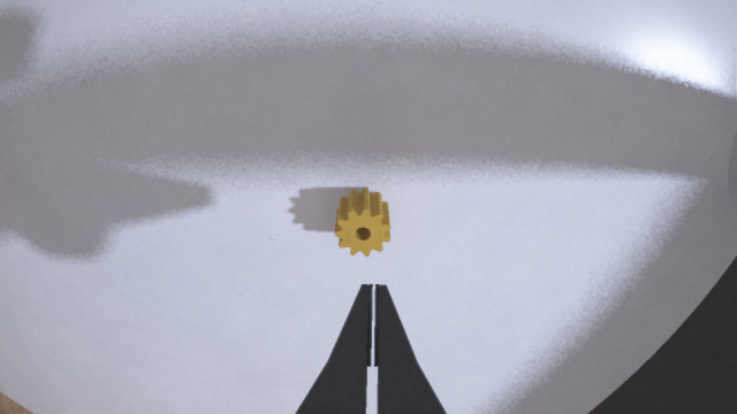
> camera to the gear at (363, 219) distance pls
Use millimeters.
156 mm.
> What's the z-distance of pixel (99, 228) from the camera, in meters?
0.182 m.
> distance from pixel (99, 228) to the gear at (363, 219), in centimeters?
15.8 cm.
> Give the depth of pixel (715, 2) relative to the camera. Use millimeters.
118 mm.
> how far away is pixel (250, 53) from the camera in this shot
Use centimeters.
14.1 cm.
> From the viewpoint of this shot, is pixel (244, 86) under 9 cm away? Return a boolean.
False
